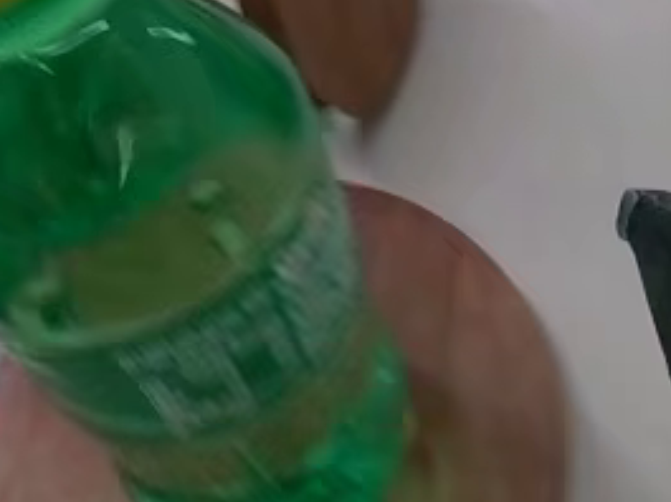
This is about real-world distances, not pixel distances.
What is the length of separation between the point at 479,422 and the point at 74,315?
11.3 cm

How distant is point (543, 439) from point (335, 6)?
117mm

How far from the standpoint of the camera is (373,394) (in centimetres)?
19.4

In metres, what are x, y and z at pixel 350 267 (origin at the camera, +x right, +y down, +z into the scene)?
(0.002, 0.002, 0.171)

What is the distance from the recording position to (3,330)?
5.35 inches

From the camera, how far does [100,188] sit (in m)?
0.123

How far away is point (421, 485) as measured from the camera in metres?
0.214

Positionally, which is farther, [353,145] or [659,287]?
[353,145]

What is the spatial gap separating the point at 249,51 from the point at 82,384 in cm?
5.3

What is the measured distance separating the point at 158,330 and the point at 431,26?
19.6cm

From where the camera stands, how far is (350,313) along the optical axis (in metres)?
0.174

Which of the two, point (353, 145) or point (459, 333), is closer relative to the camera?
point (459, 333)

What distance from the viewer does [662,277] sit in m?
0.101

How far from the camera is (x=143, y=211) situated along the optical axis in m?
0.125

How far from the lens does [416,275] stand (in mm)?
243

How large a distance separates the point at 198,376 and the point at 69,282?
1.02 inches

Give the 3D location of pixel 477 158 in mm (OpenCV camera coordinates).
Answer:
(37, -25, 272)

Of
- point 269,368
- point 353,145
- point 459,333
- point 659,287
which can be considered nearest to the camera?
point 659,287

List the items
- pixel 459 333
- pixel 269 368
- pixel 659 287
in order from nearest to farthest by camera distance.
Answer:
pixel 659 287
pixel 269 368
pixel 459 333

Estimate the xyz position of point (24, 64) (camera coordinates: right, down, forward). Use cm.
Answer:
(-3.7, -2.2, 11.5)

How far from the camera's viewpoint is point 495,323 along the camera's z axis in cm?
23.3

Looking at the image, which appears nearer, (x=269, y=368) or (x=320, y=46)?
(x=269, y=368)

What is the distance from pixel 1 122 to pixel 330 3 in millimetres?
150
